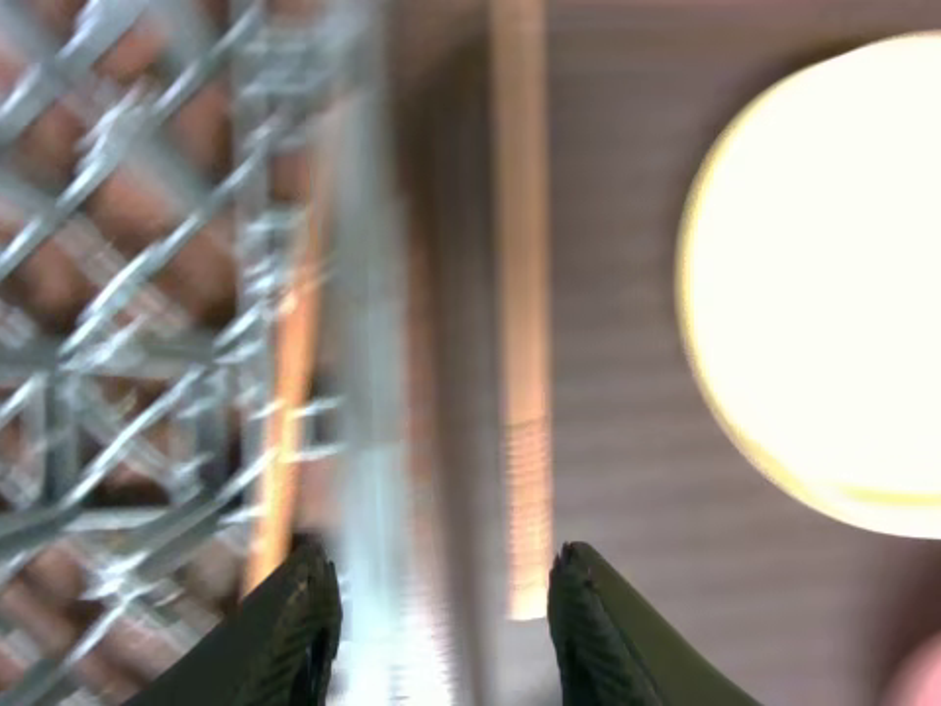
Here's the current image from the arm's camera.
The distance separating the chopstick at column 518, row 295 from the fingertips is 0.159 m.
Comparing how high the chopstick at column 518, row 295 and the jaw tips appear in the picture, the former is higher.
